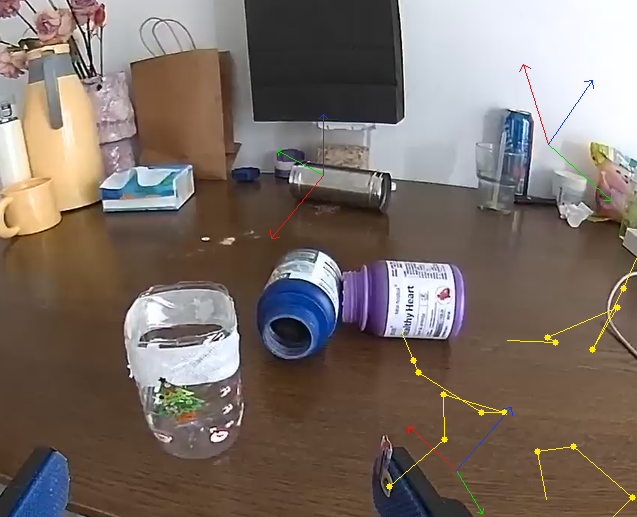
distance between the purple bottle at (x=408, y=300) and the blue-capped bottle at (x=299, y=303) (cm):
9.4
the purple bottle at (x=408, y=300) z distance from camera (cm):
38.3
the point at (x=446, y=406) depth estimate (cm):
33.5
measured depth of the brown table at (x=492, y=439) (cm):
30.5
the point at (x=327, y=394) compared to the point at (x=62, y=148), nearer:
point at (x=327, y=394)
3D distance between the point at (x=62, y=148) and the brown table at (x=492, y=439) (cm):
79.3
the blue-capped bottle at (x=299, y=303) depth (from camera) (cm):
35.5
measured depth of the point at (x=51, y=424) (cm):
29.1
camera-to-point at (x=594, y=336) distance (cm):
43.6
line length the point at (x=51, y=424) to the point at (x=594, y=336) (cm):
52.7
